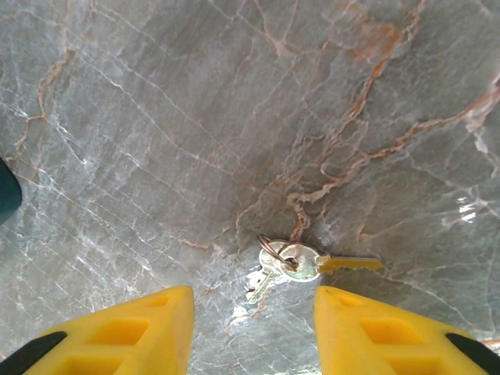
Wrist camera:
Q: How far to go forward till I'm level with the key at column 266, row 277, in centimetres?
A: about 1 centimetre
